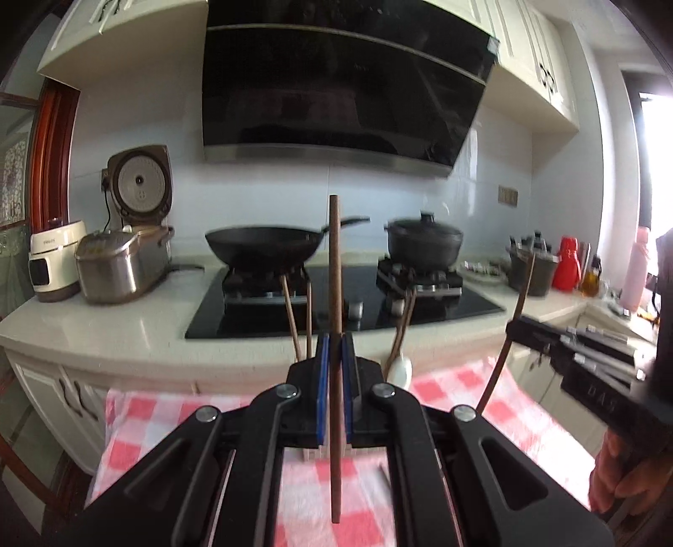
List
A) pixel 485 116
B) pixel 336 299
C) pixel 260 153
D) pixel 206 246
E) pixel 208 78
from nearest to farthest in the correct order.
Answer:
pixel 336 299 → pixel 208 78 → pixel 260 153 → pixel 206 246 → pixel 485 116

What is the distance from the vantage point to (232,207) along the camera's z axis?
860 millimetres

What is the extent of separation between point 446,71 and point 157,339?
1066mm

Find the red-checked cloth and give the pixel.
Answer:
(147,424)

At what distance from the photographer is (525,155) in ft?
3.542

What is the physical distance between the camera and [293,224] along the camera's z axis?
3.074 feet

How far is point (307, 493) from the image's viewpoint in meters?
0.256

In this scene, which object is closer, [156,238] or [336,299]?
[336,299]

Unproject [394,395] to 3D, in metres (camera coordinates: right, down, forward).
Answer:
(0.019, 0.037, 0.075)

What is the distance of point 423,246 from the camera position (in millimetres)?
664

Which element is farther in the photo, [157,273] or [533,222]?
[533,222]

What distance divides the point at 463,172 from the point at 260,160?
34.85 inches

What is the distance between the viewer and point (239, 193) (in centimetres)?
85.2

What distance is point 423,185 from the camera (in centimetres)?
100.8

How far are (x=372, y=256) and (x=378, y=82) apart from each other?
65.0 centimetres

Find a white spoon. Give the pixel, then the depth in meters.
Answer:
(399, 370), 0.331 meters

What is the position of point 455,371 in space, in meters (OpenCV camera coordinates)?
(0.276, 0.218, 0.524)

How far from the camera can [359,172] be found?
0.928 metres

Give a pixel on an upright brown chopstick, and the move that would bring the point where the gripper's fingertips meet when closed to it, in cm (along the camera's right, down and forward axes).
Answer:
[335,251], offset (0.0, -5.1, 3.3)

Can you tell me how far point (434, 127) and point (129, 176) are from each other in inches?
41.57
